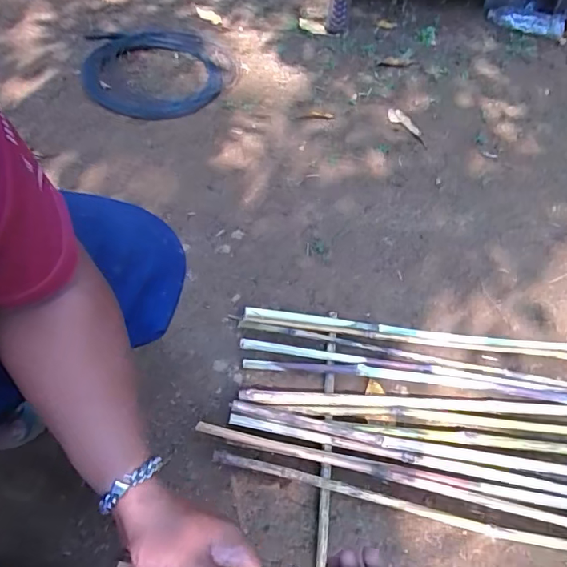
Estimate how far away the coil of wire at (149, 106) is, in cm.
128.7
